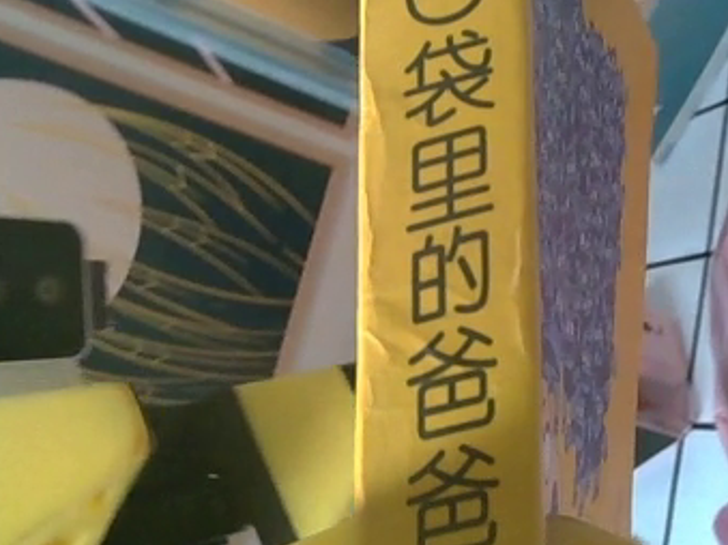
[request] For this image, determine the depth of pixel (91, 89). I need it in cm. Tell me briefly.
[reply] Somewhere near 82.3 centimetres.
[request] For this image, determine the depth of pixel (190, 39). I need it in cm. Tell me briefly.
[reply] Somewhere near 85.5 centimetres.
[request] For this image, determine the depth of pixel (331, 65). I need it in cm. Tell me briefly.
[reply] Somewhere near 88.2 centimetres.
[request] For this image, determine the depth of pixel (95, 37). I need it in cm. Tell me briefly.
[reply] Somewhere near 82.9 centimetres.
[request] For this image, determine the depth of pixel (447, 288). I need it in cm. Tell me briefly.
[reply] Somewhere near 6.0 centimetres.
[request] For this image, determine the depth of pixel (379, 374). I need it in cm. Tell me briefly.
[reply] Somewhere near 6.0 centimetres.
